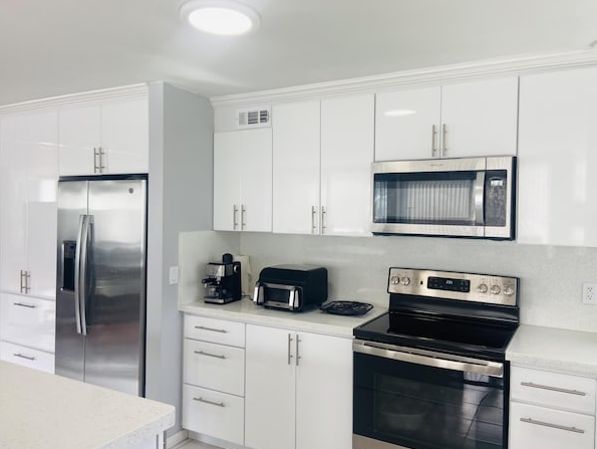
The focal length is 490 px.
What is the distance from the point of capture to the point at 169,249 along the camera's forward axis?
3.02 m

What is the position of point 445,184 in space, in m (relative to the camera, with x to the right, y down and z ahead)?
(0.77, -0.21, 2.53)

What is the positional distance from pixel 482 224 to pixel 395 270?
69 centimetres

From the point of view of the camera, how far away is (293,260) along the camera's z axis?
3.45 meters

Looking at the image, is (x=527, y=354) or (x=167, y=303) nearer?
(x=527, y=354)

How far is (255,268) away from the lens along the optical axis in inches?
142

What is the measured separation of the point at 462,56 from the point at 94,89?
2256mm

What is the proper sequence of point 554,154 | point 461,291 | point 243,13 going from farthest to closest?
point 461,291 → point 554,154 → point 243,13

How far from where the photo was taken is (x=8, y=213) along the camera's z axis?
381cm

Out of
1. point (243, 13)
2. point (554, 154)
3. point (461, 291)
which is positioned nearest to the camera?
point (243, 13)

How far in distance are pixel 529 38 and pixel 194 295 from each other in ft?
7.89

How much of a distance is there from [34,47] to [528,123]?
2.43 meters

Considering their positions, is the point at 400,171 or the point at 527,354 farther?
the point at 400,171

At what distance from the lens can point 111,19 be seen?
1.96m

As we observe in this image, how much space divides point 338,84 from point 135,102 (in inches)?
50.3

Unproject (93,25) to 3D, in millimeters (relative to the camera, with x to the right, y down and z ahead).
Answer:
(-853, -828, 2033)

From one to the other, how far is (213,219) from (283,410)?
1342 millimetres

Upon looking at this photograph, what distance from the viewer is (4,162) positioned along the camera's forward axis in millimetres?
3838

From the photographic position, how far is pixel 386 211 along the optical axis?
2712 millimetres

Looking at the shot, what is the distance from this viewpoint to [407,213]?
105 inches

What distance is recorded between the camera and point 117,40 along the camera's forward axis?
2218 millimetres

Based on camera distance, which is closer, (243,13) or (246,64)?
(243,13)

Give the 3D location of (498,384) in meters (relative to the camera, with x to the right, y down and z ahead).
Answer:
(0.89, 0.71, 2.17)
